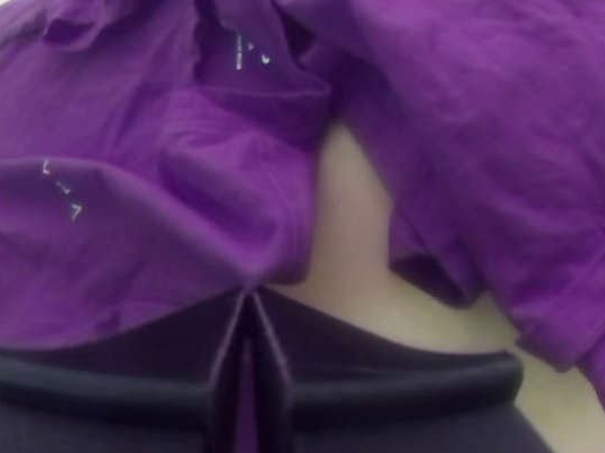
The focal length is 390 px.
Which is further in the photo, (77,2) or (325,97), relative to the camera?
(77,2)

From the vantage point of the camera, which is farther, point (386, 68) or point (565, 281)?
point (386, 68)

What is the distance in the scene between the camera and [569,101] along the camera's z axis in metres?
0.117

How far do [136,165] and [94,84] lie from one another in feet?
0.288

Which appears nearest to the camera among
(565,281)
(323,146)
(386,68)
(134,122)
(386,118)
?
(565,281)

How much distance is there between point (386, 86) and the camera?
153mm

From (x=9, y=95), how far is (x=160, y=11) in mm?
178

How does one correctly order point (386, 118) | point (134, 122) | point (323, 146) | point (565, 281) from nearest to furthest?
point (565, 281), point (386, 118), point (323, 146), point (134, 122)

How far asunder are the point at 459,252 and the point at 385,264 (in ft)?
0.149

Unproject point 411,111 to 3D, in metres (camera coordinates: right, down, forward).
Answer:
(0.039, -0.040, 0.130)

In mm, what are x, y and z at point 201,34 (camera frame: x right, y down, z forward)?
(-58, -114, 205)

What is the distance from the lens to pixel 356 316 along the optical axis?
175mm

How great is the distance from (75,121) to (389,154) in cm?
20.6

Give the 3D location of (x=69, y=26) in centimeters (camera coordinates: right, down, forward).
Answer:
(-17.3, -15.1, 22.6)

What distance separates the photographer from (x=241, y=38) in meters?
0.195

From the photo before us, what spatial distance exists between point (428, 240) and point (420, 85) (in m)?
0.057

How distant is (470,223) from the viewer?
0.411ft

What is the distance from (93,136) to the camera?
21.5cm

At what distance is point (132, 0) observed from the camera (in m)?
0.209

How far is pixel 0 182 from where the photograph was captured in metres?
0.231

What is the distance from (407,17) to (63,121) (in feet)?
0.758

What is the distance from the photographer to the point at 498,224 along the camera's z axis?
0.121 metres
